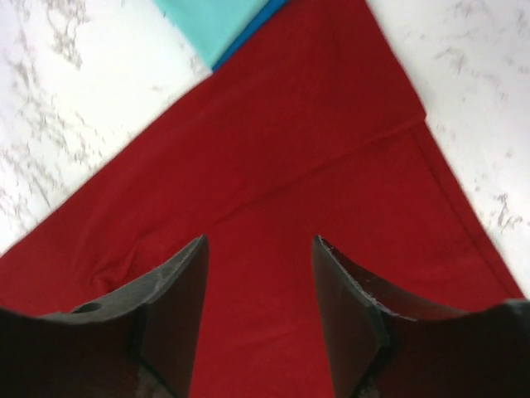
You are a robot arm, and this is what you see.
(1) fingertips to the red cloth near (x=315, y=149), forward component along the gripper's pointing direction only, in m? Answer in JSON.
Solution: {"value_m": 0.124}
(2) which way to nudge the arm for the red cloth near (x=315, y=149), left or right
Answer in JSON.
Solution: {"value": "right"}
